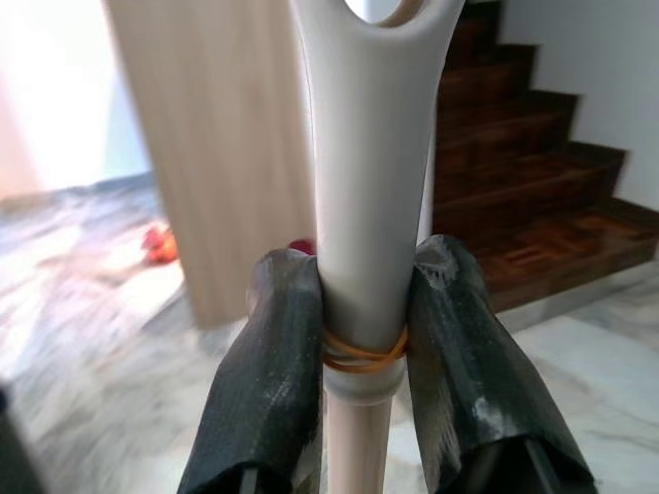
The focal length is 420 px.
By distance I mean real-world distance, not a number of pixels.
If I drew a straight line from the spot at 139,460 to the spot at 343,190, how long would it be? Roughly 111.4 centimeters.
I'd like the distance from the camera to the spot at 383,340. Roughly 8.6 centimeters.
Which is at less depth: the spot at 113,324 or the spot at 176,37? The spot at 176,37.
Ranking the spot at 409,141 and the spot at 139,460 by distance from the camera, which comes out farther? The spot at 139,460.
